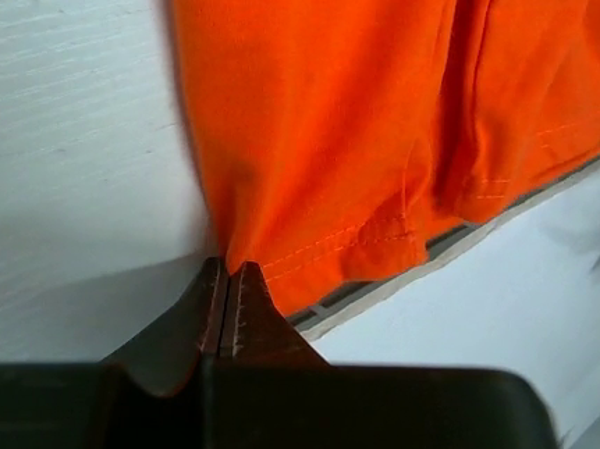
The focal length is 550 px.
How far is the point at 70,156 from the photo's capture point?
0.349 feet

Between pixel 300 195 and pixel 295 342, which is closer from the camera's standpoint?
pixel 295 342

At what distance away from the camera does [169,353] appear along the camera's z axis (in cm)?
8.3

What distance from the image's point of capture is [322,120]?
0.14m

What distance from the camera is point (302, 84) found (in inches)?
5.20

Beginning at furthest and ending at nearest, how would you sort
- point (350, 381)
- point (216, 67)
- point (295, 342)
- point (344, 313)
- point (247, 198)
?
point (344, 313) → point (247, 198) → point (216, 67) → point (295, 342) → point (350, 381)

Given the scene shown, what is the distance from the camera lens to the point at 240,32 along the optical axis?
114mm

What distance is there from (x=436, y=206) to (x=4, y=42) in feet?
0.50

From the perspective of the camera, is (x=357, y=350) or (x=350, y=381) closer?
(x=350, y=381)

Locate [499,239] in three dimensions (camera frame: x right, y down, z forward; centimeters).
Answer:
(9.2, 0.7, 26.4)

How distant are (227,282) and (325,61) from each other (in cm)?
5.9

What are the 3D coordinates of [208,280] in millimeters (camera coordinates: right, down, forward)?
(-21, 13, 124)

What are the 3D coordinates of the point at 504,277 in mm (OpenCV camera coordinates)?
(106, 27, 295)

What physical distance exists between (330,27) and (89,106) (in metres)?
0.06

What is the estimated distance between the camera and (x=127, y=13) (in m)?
0.10

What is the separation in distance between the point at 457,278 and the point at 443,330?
32 mm

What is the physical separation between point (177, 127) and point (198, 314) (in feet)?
0.14

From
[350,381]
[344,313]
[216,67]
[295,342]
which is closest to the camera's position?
[350,381]

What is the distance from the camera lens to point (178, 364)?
0.255ft

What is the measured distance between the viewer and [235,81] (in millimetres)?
119

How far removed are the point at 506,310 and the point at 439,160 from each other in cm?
16.4

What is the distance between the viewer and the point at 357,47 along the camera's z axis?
14.0 centimetres

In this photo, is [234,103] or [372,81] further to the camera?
[372,81]
